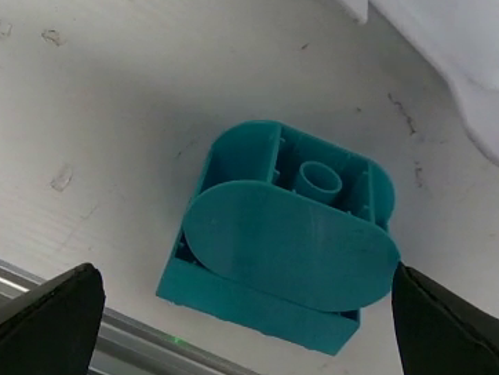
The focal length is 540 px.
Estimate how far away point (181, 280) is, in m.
0.17
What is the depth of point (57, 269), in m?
0.22
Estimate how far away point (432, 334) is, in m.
0.11
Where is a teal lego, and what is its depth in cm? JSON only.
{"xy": [281, 237], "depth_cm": 14.9}
